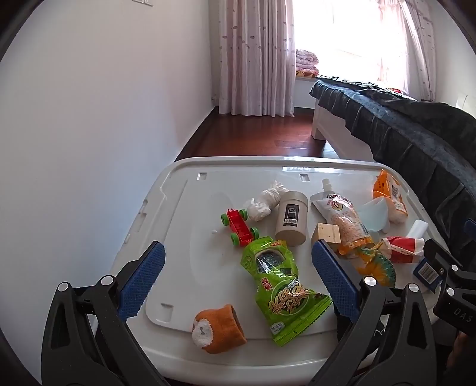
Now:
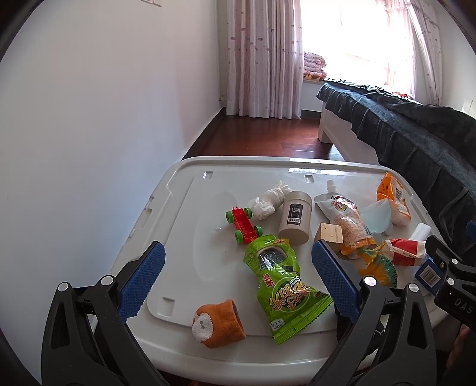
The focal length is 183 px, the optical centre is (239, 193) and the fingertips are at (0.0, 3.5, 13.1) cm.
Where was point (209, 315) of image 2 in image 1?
[209, 321]
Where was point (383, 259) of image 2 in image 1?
[382, 258]
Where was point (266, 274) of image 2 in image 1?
[264, 278]
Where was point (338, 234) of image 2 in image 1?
[335, 234]
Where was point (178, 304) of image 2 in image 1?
[177, 310]
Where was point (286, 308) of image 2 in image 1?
[285, 312]
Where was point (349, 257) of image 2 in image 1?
[347, 256]
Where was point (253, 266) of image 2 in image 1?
[251, 269]
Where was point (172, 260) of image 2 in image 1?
[169, 264]
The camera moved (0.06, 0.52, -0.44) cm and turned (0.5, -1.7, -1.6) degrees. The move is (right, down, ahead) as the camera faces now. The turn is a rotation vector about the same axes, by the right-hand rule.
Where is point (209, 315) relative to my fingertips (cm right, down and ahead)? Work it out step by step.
In image 1: (209, 321)
Lens distortion: too large to triangulate
Estimated depth ≈ 14.5 cm
Right of the camera ≈ -2.9 cm
Down from the camera ≈ 11.8 cm
From the fingertips = (right, down, depth) − fingertips = (-2.9, 11.8, 14.5) − (0.0, 3.5, 13.1) = (-2.9, 8.3, 1.4) cm
Would closing now pinch that exact spot? no
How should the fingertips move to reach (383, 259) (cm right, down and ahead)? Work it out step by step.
In image 1: (382, 258)
Lens distortion: too large to triangulate
Estimated depth ≈ 17.1 cm
Right of the camera ≈ 18.7 cm
Down from the camera ≈ 8.6 cm
From the fingertips = (right, down, depth) − fingertips = (18.7, 8.6, 17.1) − (0.0, 3.5, 13.1) = (18.7, 5.1, 4.0) cm
Would closing now pinch that exact spot? no
